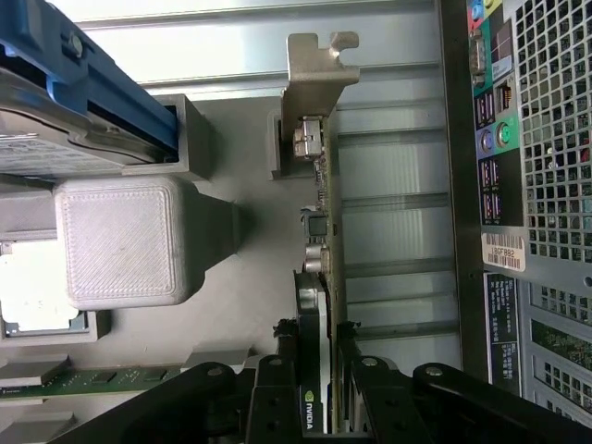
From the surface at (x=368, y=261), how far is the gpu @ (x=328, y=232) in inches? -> 3.1 inches
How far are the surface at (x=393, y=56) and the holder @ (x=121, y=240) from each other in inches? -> 7.9 inches
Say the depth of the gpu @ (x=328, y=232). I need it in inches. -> 6.0 inches
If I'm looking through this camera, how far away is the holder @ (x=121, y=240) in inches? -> 3.0 inches
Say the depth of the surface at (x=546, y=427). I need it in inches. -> 3.0 inches
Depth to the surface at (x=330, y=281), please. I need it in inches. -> 5.8 inches
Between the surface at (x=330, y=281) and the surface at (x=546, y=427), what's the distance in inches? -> 3.3 inches
